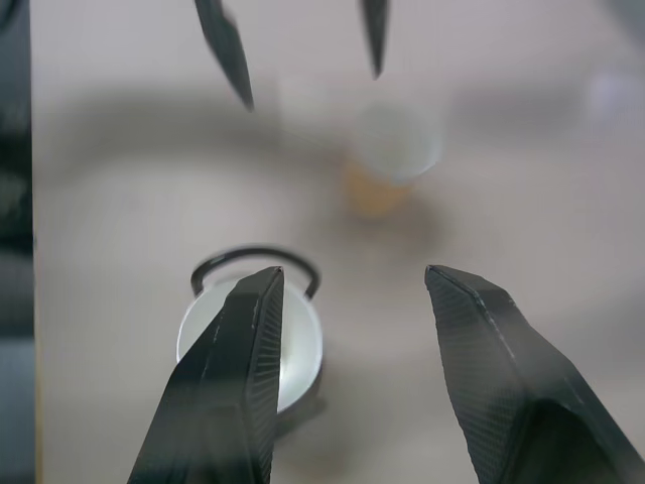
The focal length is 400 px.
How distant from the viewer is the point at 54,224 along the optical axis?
0.320 m

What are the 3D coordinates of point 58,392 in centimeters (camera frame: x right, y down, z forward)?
(-18.1, 10.6, 27.6)

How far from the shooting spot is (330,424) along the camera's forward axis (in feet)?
0.957

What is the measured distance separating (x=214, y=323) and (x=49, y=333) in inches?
11.24

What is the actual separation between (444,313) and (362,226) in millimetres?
280

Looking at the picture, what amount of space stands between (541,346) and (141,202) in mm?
336

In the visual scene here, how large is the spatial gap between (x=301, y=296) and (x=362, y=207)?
149mm

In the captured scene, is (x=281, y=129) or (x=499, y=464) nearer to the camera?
(x=499, y=464)

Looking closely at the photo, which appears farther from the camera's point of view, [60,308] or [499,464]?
[60,308]

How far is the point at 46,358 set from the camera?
282 mm

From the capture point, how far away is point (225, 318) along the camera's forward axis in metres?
0.073

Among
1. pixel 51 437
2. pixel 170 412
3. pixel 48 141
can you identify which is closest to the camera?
pixel 170 412

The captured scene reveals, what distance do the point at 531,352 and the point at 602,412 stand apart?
0.040ft

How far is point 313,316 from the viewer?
0.244 meters

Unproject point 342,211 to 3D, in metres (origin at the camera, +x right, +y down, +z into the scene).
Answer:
(0.023, -0.029, 0.370)

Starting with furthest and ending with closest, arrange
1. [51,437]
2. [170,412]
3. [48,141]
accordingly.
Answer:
[48,141] → [51,437] → [170,412]

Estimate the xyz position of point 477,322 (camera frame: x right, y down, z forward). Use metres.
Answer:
(0.029, 0.015, 0.073)

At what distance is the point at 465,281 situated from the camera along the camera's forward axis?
0.082m

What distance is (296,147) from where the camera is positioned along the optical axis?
0.387 m

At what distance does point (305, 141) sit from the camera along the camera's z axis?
39.2 cm

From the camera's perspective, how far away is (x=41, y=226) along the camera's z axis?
0.318 metres

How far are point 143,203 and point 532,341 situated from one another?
1.095 feet

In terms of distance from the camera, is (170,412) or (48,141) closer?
(170,412)
